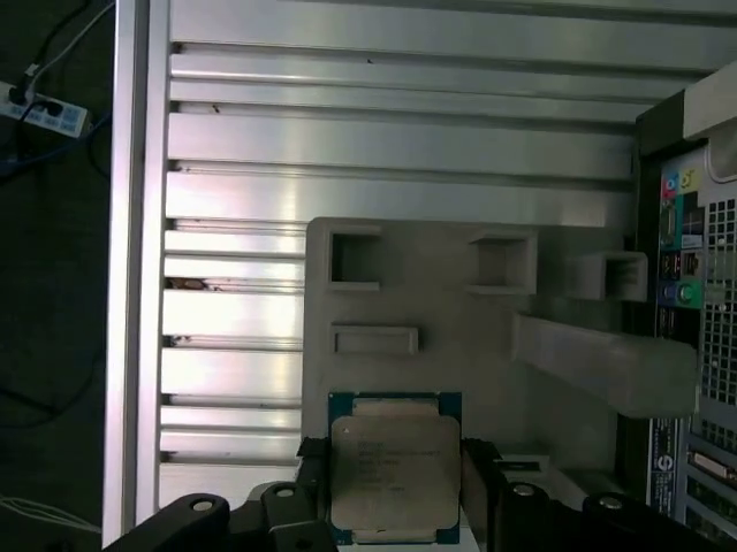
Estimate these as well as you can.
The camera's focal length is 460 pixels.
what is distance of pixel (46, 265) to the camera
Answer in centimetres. 107.0 centimetres
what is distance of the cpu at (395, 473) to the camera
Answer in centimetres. 14.4 centimetres
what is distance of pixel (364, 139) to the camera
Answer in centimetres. 30.6 centimetres
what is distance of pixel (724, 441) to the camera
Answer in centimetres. 24.5 centimetres
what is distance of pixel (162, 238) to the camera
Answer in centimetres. 30.5 centimetres
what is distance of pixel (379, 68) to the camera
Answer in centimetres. 30.6 centimetres
